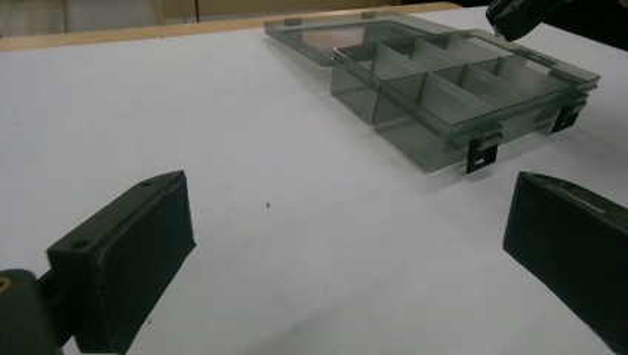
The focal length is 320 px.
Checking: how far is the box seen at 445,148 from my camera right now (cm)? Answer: It's roughly 20.6 cm from the lens.
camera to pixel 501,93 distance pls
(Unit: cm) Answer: About 25.5 cm.
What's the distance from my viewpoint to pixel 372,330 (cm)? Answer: 14.2 cm, roughly.
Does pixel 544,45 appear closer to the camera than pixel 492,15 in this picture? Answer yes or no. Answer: no
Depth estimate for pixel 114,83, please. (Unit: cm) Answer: Roughly 27.6 cm.
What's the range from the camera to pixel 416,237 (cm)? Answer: Roughly 18.3 cm.
